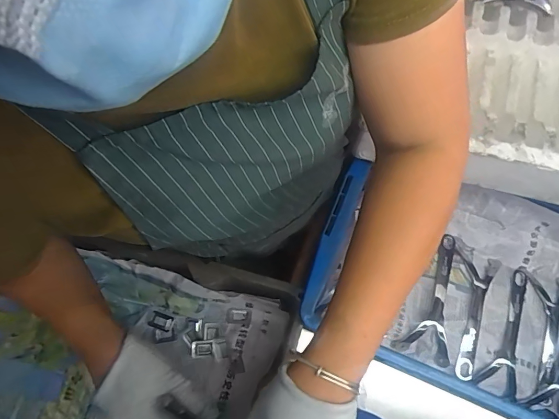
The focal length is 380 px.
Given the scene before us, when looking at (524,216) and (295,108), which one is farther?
(524,216)

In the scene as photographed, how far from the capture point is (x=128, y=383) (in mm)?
335

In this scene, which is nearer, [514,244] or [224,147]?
[224,147]

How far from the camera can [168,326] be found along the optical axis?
64.4 centimetres

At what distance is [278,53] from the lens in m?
0.240

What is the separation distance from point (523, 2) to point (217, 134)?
50.8cm

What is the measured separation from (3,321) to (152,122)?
0.608 m

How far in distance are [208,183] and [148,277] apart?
1.360ft

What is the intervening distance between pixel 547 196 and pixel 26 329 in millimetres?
821

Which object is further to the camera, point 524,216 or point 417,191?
point 524,216

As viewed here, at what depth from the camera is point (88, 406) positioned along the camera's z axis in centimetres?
61.2

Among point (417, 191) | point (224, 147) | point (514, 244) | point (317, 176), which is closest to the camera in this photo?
point (224, 147)

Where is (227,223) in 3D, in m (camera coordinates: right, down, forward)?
(-0.046, 0.013, 0.340)

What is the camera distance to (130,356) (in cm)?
34.5

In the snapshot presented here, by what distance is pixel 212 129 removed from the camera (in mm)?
260

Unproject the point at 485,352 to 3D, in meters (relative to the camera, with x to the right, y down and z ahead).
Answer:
(0.335, 0.234, 0.616)

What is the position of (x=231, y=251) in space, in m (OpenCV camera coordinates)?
(-0.059, 0.052, 0.480)

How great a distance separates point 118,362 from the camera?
1.122 feet

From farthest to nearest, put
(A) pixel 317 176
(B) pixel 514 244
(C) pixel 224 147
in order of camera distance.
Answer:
(B) pixel 514 244, (A) pixel 317 176, (C) pixel 224 147

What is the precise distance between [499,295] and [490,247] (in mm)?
89

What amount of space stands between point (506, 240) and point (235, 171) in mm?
592

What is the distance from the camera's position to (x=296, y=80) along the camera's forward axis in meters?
0.256

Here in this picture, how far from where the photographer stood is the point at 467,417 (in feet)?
2.108
